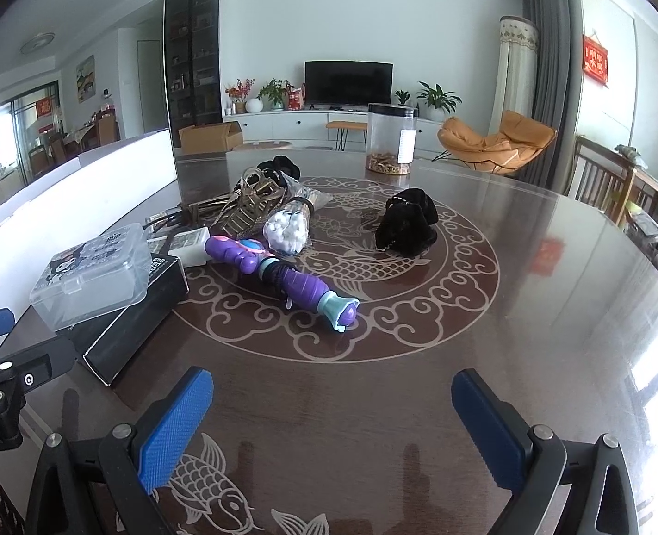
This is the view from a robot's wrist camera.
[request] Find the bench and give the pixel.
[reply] (349, 126)
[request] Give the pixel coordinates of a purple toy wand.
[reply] (278, 278)
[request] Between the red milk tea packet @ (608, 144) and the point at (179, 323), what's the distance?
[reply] Not found.
